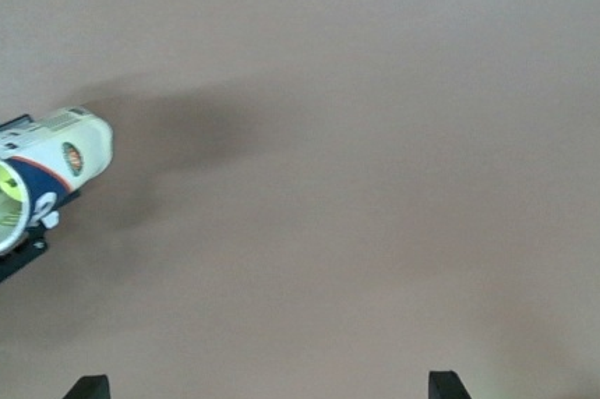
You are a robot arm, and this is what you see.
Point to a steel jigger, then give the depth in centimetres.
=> not in frame
